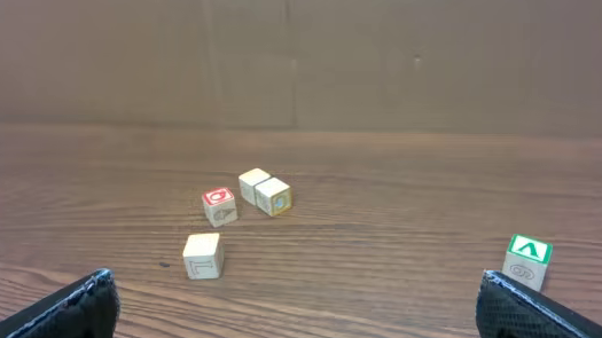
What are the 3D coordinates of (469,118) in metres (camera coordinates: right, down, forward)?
(0.263, -0.079, 0.581)

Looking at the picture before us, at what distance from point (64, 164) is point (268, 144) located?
1.109 ft

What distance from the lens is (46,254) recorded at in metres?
0.404

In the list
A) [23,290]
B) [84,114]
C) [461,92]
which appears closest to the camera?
[23,290]

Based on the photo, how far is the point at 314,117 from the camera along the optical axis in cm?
64.4

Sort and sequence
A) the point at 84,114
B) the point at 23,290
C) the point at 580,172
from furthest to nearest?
the point at 84,114 > the point at 580,172 > the point at 23,290

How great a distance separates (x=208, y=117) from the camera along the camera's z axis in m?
0.698

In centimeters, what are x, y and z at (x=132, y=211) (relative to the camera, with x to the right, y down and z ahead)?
(-21.2, 5.3, 46.6)

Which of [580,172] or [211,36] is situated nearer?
[580,172]

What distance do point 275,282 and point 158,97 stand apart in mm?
498

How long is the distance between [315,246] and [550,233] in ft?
0.769

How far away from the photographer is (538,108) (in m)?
0.549

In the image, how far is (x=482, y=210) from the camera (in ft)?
1.359

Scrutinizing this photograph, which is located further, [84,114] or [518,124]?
[84,114]

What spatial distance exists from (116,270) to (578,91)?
0.635 m

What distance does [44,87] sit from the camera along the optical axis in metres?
0.769

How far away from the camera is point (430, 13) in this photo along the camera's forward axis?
521 millimetres

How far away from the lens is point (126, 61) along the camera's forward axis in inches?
26.82

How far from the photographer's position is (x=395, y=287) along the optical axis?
0.331 metres

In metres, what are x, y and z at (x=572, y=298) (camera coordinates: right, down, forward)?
(0.219, 0.104, 0.305)

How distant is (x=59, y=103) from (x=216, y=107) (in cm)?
37.8

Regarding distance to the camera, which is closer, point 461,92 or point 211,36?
point 461,92

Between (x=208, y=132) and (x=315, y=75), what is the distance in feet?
0.731
